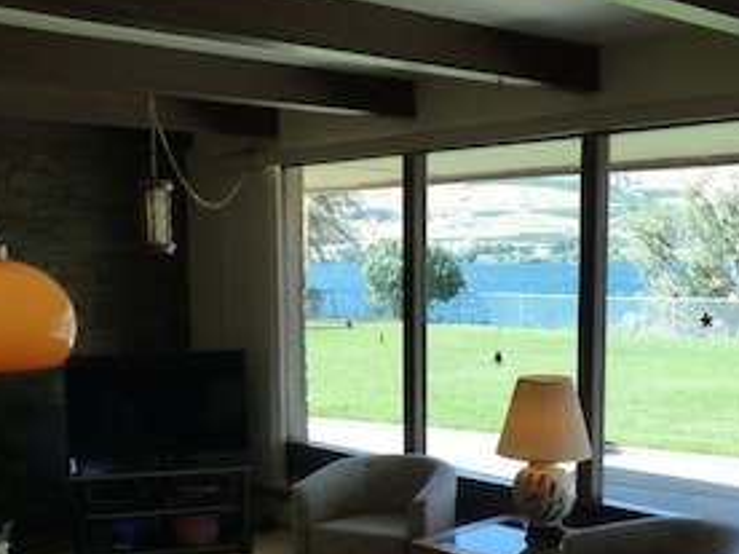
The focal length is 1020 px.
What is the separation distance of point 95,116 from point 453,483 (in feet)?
8.67

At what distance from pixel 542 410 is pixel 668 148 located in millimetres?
1341

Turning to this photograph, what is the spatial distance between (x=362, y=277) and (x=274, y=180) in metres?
0.81

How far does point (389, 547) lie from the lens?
464 centimetres

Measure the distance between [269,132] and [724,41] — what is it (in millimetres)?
2882

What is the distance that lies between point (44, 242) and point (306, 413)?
6.41ft

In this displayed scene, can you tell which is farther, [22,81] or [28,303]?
[22,81]

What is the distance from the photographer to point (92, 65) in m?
4.41

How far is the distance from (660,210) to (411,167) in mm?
1517

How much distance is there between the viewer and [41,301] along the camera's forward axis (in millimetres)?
2482

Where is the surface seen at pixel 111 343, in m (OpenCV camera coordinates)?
(-1.70, 0.45, 6.77)

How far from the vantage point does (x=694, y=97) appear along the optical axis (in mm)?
4255

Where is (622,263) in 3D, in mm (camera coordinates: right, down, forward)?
(1186, -57, 4748)

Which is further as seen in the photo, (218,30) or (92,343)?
(92,343)

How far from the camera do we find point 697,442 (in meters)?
4.57

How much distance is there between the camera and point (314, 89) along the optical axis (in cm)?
509

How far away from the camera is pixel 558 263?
4992 millimetres

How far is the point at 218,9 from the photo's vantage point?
3.50m

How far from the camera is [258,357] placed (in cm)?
637

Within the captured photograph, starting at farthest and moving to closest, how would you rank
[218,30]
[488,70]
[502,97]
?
[502,97] > [488,70] > [218,30]

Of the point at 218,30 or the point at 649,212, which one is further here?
the point at 649,212

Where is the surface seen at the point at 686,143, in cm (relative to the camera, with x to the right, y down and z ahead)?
(139, -58, 449)

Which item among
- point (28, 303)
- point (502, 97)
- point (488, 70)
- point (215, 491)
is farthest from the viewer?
point (215, 491)
